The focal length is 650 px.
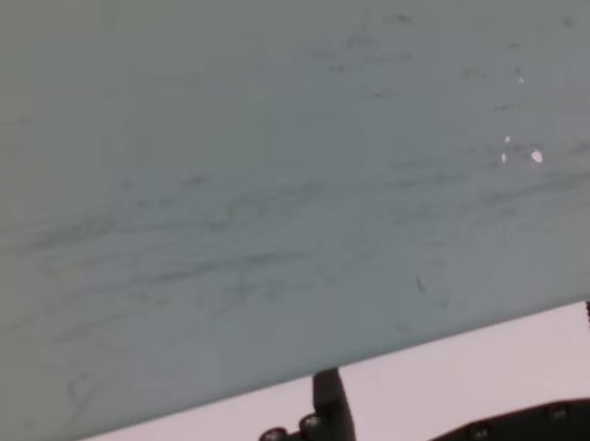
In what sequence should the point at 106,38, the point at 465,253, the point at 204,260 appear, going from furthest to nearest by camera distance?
the point at 465,253 → the point at 204,260 → the point at 106,38

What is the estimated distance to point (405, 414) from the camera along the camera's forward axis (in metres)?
0.412

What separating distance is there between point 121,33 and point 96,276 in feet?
0.523

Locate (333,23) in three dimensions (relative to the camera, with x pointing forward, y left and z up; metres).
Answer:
(0.443, -0.026, 0.132)

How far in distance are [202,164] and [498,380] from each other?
24.5cm

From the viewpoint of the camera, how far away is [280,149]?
0.454 metres

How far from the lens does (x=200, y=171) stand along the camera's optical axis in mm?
447

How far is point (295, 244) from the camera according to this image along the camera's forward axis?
1.541 ft

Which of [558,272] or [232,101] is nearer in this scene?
[232,101]

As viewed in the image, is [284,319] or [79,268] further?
[284,319]

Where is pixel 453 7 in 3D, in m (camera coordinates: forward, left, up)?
(0.456, -0.109, 0.148)

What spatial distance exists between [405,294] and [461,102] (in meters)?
0.147

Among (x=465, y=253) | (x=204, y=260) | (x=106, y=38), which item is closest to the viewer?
(x=106, y=38)

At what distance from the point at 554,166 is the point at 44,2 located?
369 mm

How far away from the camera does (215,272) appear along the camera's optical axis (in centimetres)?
46.3

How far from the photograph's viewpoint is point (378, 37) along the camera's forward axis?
45.1cm

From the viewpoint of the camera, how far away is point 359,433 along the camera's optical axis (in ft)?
1.316

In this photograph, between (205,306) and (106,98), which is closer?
(106,98)

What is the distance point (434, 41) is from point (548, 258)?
0.628 ft

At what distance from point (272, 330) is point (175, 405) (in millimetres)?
88

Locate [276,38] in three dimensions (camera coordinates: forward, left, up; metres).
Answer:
(0.439, 0.012, 0.120)

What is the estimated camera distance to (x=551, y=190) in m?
0.497

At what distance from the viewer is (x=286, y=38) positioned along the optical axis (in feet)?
1.442
